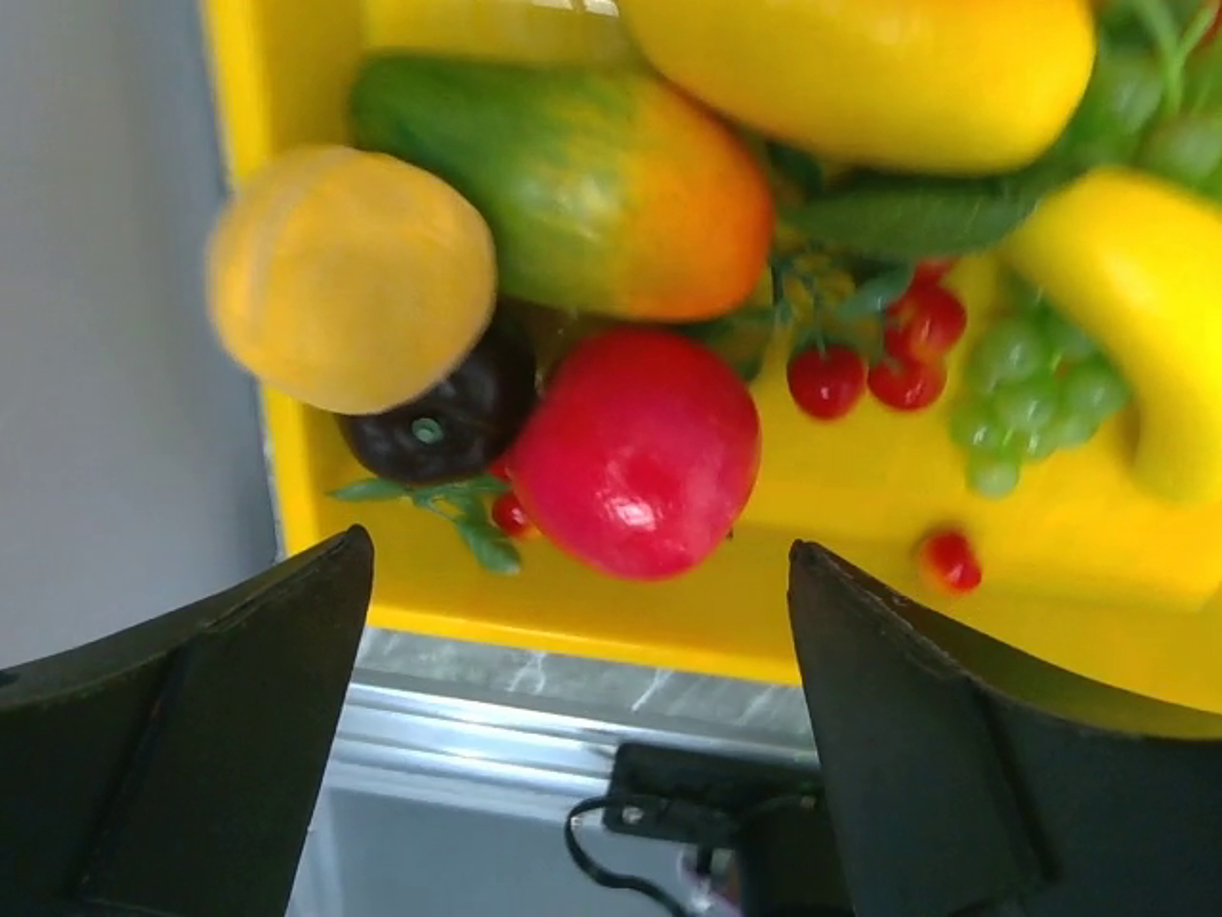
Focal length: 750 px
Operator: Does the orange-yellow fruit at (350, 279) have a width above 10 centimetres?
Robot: no
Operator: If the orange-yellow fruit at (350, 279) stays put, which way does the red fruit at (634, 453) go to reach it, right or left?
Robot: left
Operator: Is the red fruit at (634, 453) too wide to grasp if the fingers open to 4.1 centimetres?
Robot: yes
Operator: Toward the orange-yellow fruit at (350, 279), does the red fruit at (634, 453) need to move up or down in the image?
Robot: up
